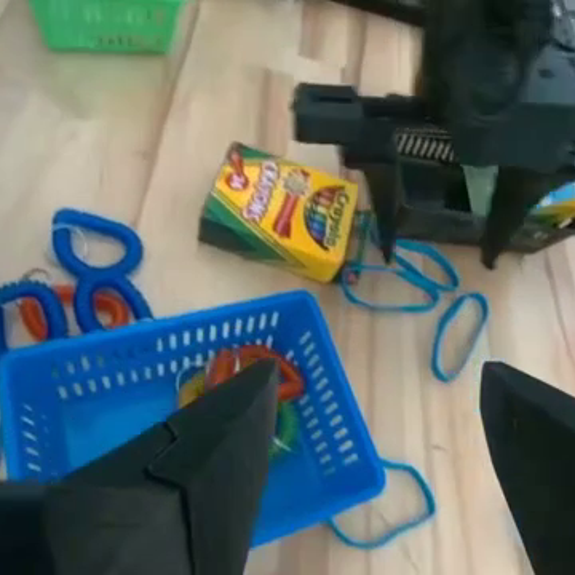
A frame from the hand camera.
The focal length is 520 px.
Which side, left or right, should the arm veer to avoid clipping the small green box at <83, 24>? Format: JSON
=> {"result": "right"}
Would someone who claims the small green box at <83, 24> lies left of the image centre be mistaken? Format: JSON
=> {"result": "no"}
